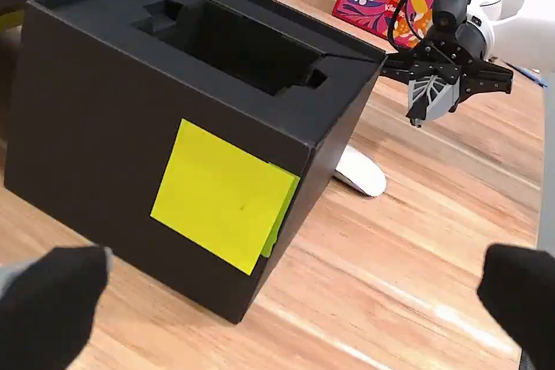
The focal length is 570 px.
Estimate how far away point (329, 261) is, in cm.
48.1
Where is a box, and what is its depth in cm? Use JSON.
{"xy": [167, 76], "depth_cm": 33.4}
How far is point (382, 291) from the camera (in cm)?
47.0
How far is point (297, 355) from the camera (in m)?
0.38
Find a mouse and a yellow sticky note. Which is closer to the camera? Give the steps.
Mouse: pixel (360, 173), depth ≈ 59.5 cm
Yellow sticky note: pixel (225, 198), depth ≈ 34.8 cm
Depths: 34.8 < 59.5
Answer: yellow sticky note
